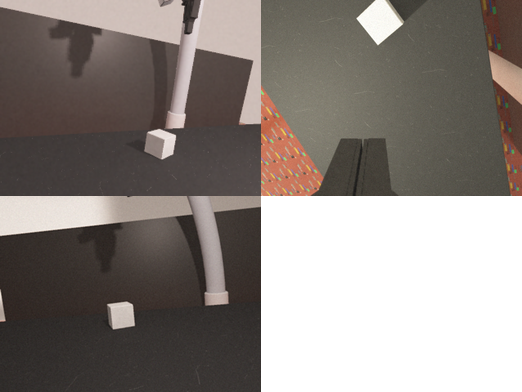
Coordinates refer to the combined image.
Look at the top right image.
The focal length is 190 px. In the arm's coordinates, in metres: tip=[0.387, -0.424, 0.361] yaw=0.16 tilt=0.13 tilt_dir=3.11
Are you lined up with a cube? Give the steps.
Cube: at (380, 20)
Going straight down, the gripper lands at: (400, 40)
Offset right in the picture ≈ -0.034 m
Offset up in the picture ≈ 0.041 m
Picture right, in the arm's axes = (cos(yaw), sin(yaw)) = (cos(0.16), sin(0.16)) = (0.987, 0.159)
Picture up, in the arm's axes = (-sin(yaw), cos(yaw)) = (-0.159, 0.987)
Move = offset right * picture right + offset up * picture up = -0.034 * (0.987, 0.159) + 0.041 * (-0.159, 0.987) = (-0.040, 0.035) m
Target = tip + move = (0.387, -0.424) + (-0.040, 0.035) = (0.347, -0.389) m
Distance to move = sqrt((-0.040)^2 + 0.035^2) = 0.053 m
Lined up (within 0.02 m)? 0.053 >= 0.02, so no
